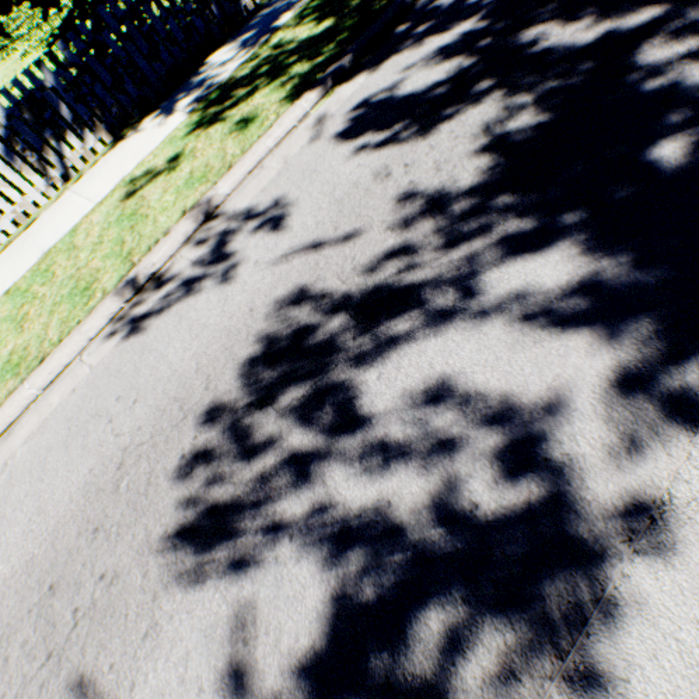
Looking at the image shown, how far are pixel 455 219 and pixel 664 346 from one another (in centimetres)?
159

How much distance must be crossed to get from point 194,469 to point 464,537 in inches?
70.8

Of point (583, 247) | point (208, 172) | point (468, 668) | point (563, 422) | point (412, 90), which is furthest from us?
point (208, 172)

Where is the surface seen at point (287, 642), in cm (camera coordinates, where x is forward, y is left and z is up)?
(215, 30, -142)

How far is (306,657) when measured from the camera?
2.08 metres

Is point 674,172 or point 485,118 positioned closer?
point 674,172

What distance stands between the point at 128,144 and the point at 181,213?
8.92ft

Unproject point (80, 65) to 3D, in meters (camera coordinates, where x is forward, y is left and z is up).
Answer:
(6.31, 3.73, 3.94)

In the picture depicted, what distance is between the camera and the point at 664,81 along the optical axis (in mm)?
3098

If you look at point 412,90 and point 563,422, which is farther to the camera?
point 412,90

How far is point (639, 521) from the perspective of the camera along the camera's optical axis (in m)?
1.84

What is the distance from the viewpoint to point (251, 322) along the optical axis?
11.5 ft

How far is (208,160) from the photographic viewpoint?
5.13 metres

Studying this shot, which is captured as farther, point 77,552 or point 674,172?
point 77,552

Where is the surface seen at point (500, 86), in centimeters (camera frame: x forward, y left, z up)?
(384, -129, 224)

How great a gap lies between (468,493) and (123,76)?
25.0ft

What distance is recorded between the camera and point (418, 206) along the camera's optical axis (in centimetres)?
345

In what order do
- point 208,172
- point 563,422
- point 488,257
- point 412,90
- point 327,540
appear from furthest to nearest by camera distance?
point 208,172, point 412,90, point 488,257, point 327,540, point 563,422

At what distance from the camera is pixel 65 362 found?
4.23 meters

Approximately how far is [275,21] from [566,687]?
8.18 m

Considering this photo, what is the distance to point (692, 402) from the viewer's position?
1998 millimetres

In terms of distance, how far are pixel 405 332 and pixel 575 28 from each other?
3.21 m

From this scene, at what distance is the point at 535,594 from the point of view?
1.85 meters
